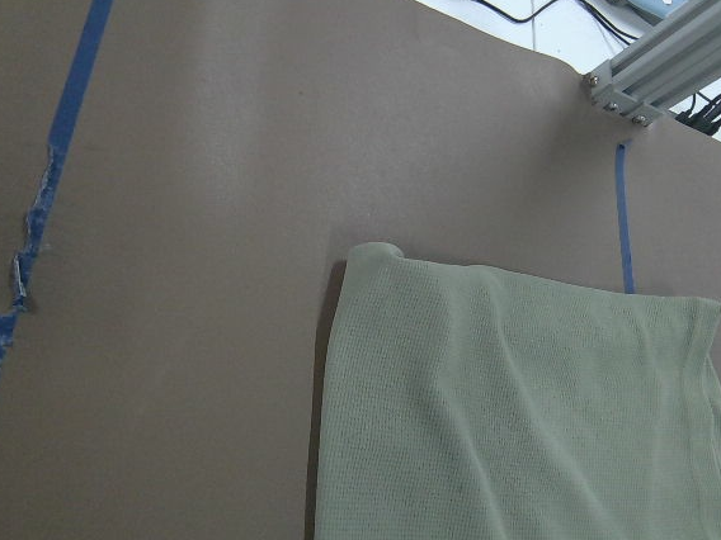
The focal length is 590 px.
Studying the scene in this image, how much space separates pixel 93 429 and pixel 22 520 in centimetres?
4.4

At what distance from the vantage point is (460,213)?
39.7 cm

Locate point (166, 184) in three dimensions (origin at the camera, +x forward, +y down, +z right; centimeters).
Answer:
(31.5, -4.6, -10.3)

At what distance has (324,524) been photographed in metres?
0.295

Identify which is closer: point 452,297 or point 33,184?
point 33,184

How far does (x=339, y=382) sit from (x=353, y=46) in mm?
228

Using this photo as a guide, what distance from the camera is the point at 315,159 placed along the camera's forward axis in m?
0.361

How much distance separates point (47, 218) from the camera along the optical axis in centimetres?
28.5

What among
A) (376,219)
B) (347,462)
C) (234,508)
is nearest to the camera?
(234,508)

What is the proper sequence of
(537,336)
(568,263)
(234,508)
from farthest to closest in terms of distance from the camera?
1. (568,263)
2. (537,336)
3. (234,508)

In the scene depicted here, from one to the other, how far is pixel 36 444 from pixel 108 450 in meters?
0.029

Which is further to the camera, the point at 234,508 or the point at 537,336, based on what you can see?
the point at 537,336

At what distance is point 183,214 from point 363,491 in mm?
174

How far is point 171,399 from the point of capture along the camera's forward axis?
0.284 meters

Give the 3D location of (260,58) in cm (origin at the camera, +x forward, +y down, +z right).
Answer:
(36.5, -13.0, -6.1)

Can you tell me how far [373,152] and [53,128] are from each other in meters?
0.183

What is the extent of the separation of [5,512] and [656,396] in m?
0.404

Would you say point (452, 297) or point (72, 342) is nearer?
point (72, 342)

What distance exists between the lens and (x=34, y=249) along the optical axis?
0.912 feet

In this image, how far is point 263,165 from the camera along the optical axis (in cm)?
34.4

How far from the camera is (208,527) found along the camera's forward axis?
0.274 meters

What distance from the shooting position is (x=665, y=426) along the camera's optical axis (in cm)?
41.9

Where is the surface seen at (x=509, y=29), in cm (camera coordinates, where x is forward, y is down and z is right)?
(64.8, -26.5, 16.4)
